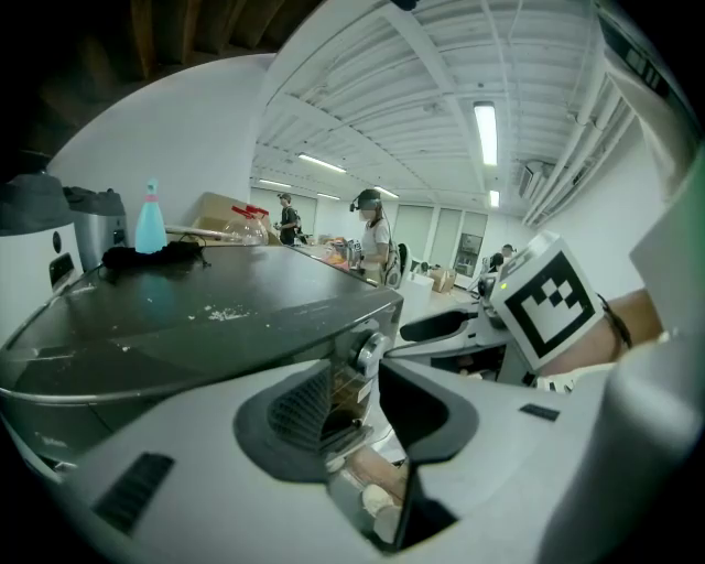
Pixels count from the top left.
What is the distance between the camera and the spot at <361, 125> in m?
Roughly 2.0 m

What is the distance between the camera and the spot at <337, 393> in m?
Roughly 0.2 m

What is the distance between the camera and the spot at <457, 250> in m?
Roughly 5.0 m

What is the distance between the camera and the spot at <443, 158> in m?
Roughly 2.5 m

What is the distance between the camera and the spot at <422, 300> in m?
Roughly 2.9 m

